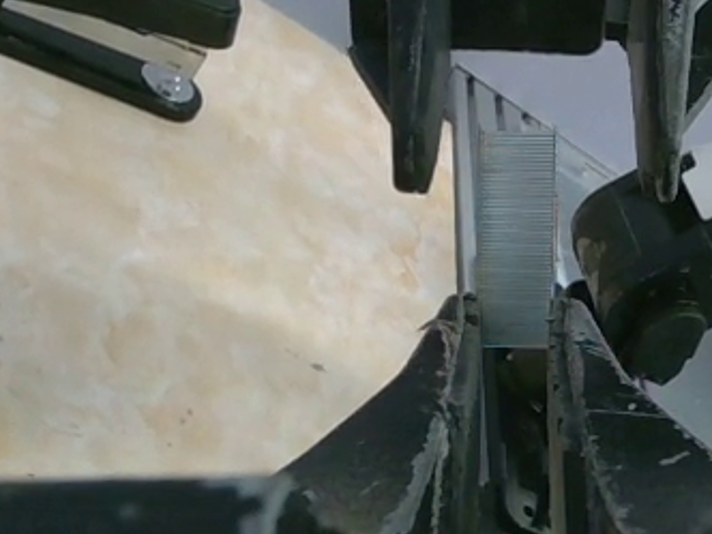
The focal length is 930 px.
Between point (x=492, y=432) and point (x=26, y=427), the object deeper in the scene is point (x=492, y=432).
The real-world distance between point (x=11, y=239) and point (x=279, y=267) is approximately 12.8 cm.
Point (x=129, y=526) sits 3.8 cm from the camera.
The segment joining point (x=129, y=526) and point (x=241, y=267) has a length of 42.4 cm.
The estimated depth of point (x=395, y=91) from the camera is 15.8 cm.
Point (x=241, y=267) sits 46.0 cm from the camera.
